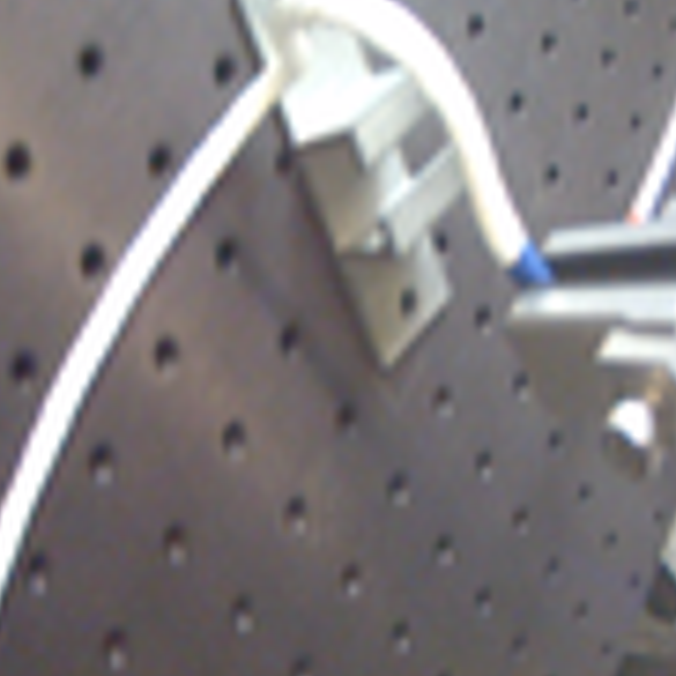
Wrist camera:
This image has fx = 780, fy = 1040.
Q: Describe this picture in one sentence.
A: A white cable runs through a pale metal or plastic bracket on a dark board full of holes, and its blue-tipped end meets a light grey part on the right.
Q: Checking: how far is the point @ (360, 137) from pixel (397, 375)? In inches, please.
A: Roughly 2.4 inches
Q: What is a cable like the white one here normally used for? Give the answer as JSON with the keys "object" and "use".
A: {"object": "white cable", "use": "carrying electrical power or signals between devices"}
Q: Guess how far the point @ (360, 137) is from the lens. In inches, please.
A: Roughly 6.9 inches
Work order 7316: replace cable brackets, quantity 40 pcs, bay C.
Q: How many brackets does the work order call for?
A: 40 pcs
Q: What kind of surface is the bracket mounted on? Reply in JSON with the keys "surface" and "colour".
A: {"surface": "flat board with a regular grid of holes", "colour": "dark grey-brown"}
